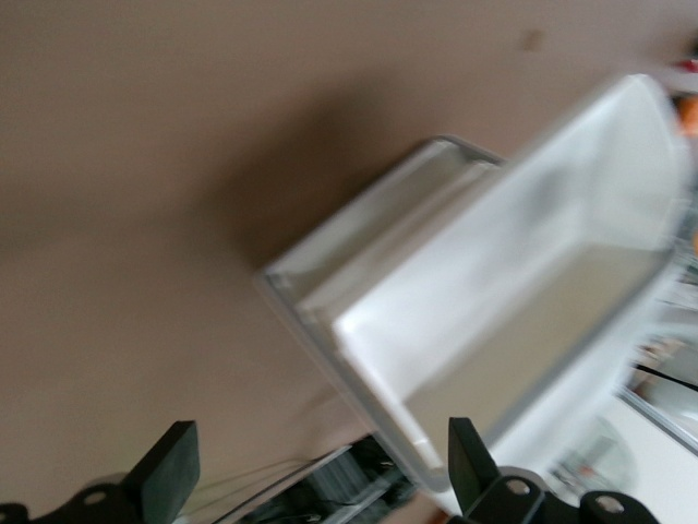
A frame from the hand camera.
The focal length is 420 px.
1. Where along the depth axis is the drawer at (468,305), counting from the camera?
The camera is 333 mm from the drawer at (468,305).
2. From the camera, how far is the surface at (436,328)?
Roughly 324 mm from the viewpoint.
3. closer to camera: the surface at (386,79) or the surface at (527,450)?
The surface at (527,450), it seems.
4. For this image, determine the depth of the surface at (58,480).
453 mm, roughly.
